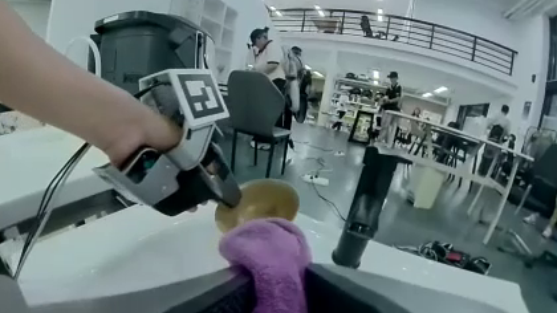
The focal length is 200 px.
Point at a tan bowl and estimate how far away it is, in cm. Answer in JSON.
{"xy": [267, 198], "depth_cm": 29.7}
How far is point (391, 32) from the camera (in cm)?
442.8
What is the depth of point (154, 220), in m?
0.281
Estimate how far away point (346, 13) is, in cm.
473.3
